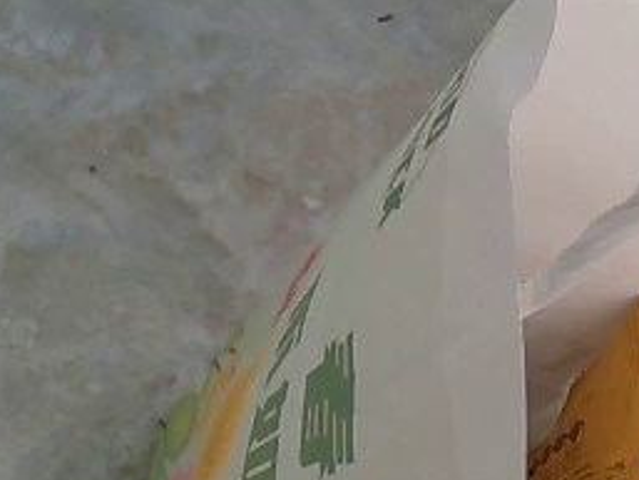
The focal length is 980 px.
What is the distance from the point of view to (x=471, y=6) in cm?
51.9

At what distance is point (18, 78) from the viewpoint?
15.52 inches

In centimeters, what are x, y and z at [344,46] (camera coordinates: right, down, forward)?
(1.3, -8.9, 46.9)

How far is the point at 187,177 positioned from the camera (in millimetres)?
404

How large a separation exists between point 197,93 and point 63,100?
5.4 centimetres

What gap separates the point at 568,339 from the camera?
0.255m

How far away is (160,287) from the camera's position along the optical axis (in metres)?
0.379

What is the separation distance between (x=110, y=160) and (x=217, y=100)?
5.6cm

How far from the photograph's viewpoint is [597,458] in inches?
9.01

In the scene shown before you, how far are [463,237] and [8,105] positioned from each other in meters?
0.306

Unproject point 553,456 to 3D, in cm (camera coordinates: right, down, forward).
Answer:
(6.2, 5.7, 25.1)

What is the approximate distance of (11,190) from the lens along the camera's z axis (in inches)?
14.69

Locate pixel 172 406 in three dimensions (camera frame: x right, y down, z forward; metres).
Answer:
(-0.052, 0.060, 0.360)

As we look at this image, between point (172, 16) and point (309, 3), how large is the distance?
0.224 feet

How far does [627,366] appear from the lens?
235 millimetres

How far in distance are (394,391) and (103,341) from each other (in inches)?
10.22

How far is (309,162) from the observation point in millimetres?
432
